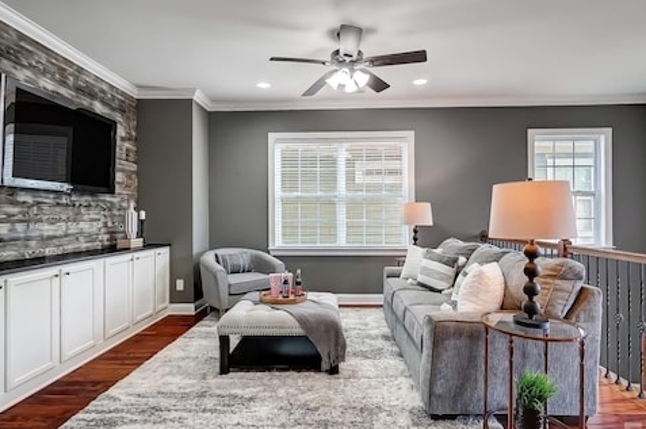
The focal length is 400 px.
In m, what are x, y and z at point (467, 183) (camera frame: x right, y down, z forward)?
(1.91, -0.41, 5.29)

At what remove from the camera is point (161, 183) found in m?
4.93

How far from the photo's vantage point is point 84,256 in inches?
133

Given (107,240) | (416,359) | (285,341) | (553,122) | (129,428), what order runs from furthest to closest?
(553,122), (107,240), (285,341), (416,359), (129,428)

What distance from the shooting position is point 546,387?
2006 millimetres

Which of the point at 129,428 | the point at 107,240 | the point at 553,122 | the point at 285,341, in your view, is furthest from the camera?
the point at 553,122

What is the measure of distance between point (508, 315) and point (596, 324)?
1.79 ft

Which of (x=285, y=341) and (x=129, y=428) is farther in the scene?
(x=285, y=341)

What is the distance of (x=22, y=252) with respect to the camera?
3.17 meters

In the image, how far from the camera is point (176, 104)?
4.94m

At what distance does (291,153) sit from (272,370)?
3.15 metres

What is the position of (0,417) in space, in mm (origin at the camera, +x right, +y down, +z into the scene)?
(-1913, 1208, 2441)

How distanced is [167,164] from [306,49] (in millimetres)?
2328

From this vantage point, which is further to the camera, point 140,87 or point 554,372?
point 140,87

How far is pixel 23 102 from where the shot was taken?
3.07m

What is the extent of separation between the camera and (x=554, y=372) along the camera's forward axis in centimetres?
226

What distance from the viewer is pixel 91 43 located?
11.7 feet

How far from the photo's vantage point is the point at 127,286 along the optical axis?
13.0ft

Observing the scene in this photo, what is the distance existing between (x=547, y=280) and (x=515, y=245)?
274 cm

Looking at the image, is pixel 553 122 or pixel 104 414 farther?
pixel 553 122

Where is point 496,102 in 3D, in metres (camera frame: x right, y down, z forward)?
(2.27, -1.46, 5.24)

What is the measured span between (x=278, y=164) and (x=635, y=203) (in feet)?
15.3

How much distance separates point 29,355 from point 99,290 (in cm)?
83
